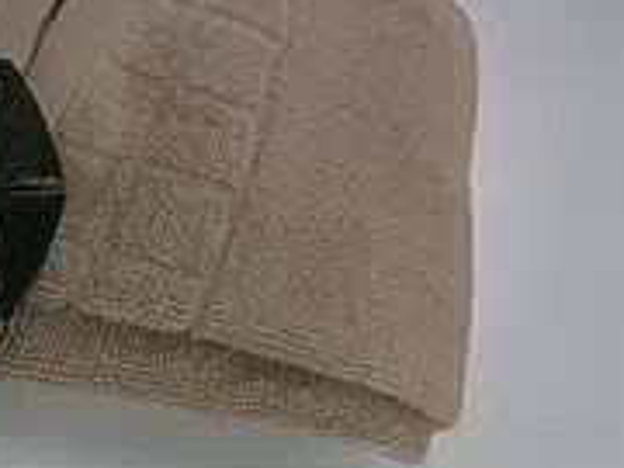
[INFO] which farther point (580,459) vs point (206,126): Point (580,459).
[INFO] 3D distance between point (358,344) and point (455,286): 5 centimeters.
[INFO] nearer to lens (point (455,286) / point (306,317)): Point (306,317).
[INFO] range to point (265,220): 23 centimeters.
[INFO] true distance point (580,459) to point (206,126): 24 centimeters.
